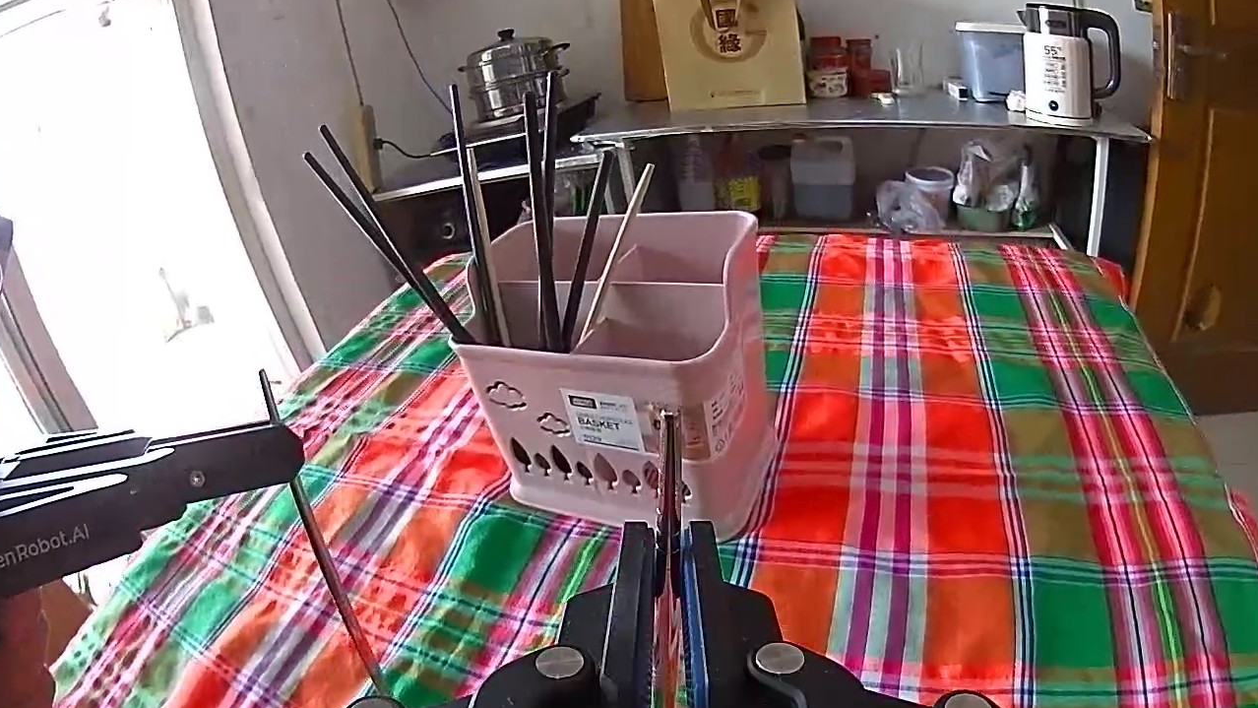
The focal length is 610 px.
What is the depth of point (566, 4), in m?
1.45
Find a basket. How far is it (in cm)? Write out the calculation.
Position in the image: (677, 339)
Opposite edges: (473, 390), (764, 371)
Size in pixels = sqrt((764 - 473)^2 + (390 - 371)^2) = 292 px
Physical size ≈ 15.4 cm
Distance = focal length * physical size / size in pixels = 610 * 15.4 / 292 = 32.2 cm
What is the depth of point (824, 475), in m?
0.33
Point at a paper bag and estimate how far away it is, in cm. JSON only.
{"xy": [726, 28], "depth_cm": 115.6}
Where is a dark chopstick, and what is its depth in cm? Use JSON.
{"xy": [606, 161], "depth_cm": 94.8}
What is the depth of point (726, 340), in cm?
26.3
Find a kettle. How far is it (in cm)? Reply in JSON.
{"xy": [1060, 95], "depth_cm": 86.0}
